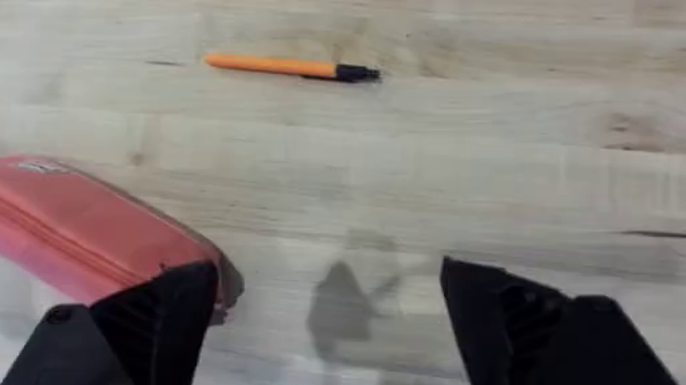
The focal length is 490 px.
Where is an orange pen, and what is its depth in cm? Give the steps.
Position in the image: (345, 73)
Edge pixels: (204, 58), (378, 76)
Size in pixels = √((378 − 204)² + (76 − 58)²) = 175 px
Actual size ≈ 14.6 cm
Distance from the camera = focal length × actual size / size in pixels = 490 × 14.6 / 175 = 40.9 cm
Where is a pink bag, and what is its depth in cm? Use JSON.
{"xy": [80, 234], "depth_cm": 32.5}
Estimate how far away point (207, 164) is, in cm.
40.6
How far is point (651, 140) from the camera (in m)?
0.35
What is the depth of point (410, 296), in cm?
37.0
